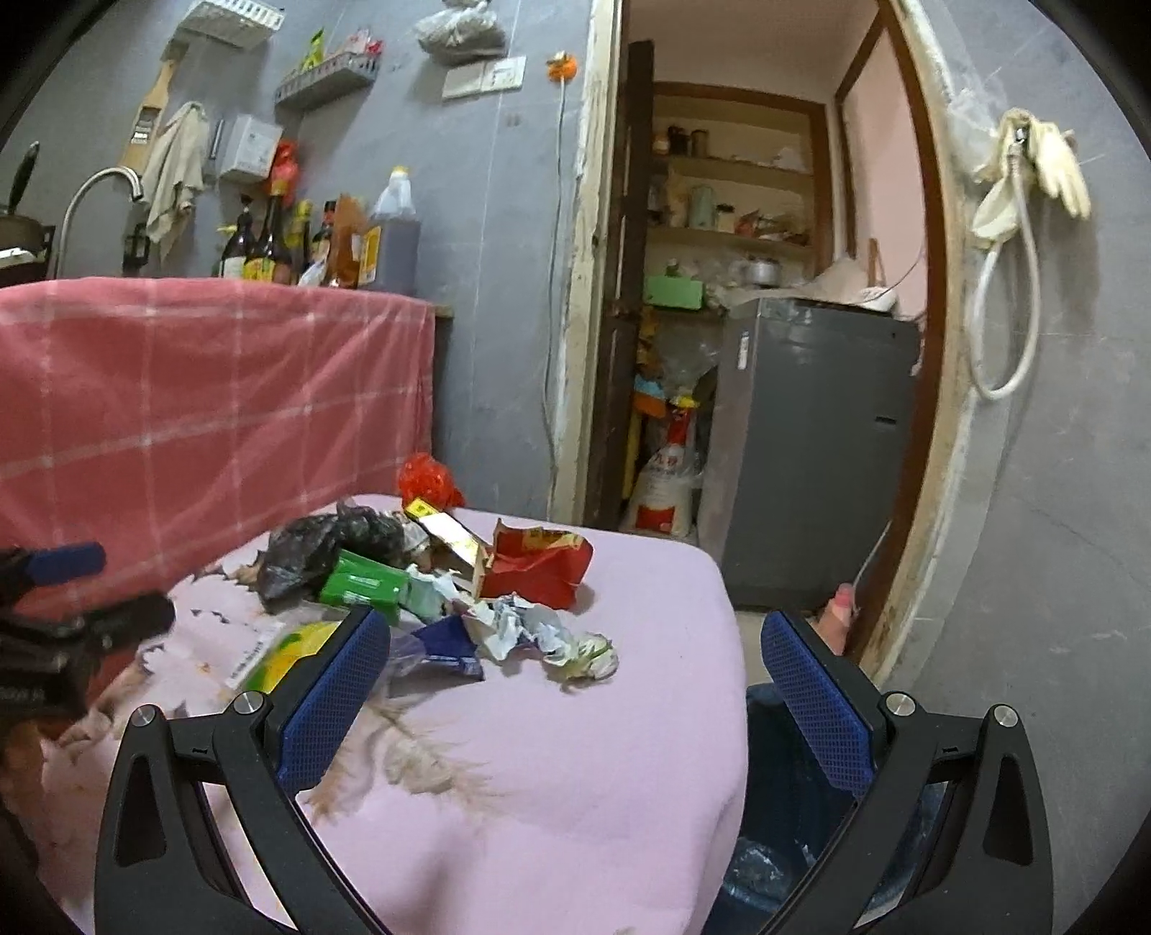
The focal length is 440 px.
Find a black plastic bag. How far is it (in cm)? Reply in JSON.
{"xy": [324, 546], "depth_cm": 30.0}
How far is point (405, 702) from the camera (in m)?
0.215
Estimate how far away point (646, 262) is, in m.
1.714
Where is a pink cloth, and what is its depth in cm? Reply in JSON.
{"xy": [575, 754], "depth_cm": 19.4}
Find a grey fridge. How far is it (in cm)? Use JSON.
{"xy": [813, 447], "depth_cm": 99.4}
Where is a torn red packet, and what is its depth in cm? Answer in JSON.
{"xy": [540, 567], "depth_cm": 31.3}
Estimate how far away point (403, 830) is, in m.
0.141
